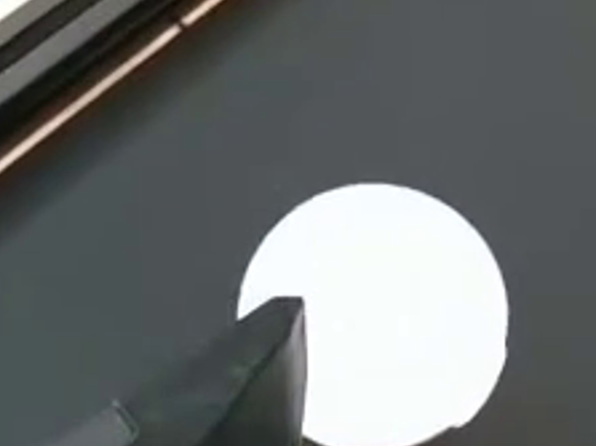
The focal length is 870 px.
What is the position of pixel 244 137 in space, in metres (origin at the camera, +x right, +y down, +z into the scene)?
(-0.013, -0.022, 0.229)

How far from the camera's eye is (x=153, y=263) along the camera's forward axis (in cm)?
21.9

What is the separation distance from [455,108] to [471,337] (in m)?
0.101

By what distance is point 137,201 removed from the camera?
0.225 meters

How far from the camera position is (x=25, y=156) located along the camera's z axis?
229 millimetres

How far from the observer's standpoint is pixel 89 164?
9.00 inches

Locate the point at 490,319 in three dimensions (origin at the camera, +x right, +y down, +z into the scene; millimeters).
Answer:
(33, 16, 145)

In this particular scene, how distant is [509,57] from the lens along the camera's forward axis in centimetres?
23.4

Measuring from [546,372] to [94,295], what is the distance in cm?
11.1

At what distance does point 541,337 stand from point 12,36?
150 millimetres

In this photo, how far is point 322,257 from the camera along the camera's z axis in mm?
149

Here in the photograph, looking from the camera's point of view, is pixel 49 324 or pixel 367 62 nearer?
pixel 49 324

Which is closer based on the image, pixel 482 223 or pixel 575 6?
pixel 482 223

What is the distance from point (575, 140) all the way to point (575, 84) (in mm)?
17

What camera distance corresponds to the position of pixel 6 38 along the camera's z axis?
0.726 feet

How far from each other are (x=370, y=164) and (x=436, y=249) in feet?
0.265

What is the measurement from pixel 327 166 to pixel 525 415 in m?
0.079

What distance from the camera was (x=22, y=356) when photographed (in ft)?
0.699

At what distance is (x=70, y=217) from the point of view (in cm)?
22.4

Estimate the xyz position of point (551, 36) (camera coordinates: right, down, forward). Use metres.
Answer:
(0.072, -0.053, 0.236)
